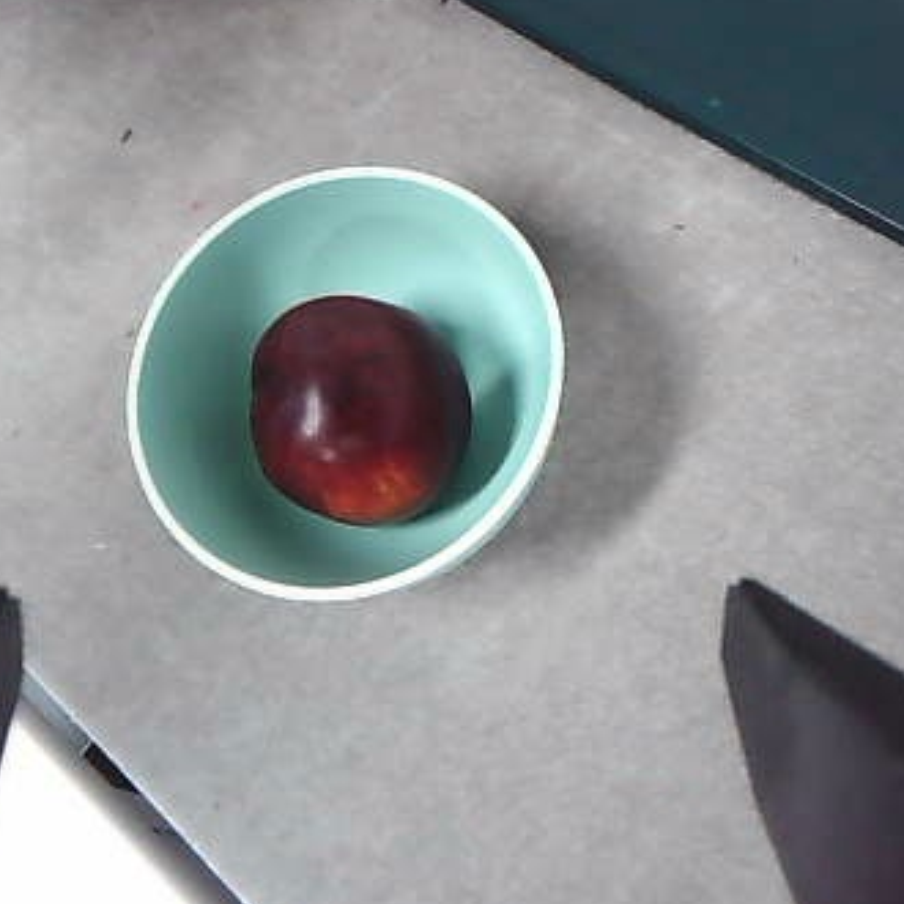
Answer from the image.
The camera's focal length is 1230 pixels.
I need to know whether the teal bowl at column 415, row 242 is less than 0.6 m from the hand's fingertips. Answer: Yes.
